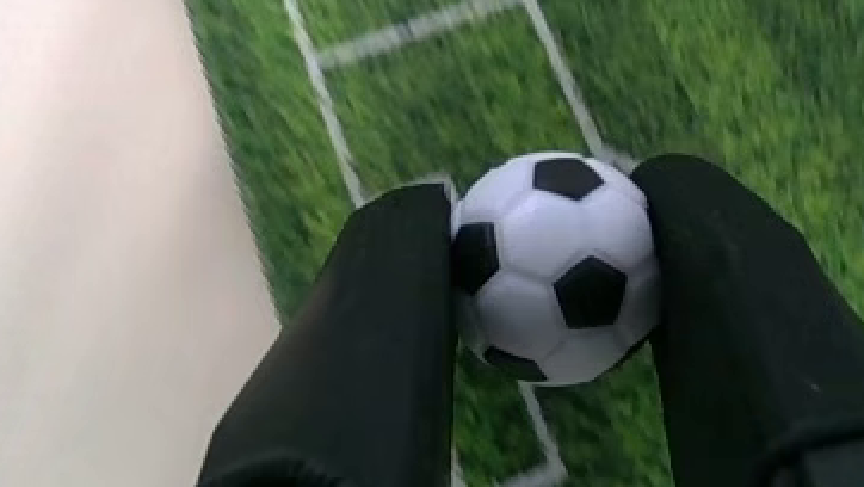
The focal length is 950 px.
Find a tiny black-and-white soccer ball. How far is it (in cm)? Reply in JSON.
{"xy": [557, 266], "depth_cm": 8.6}
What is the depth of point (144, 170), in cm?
13.4
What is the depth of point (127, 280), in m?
0.129
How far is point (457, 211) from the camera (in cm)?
9.5
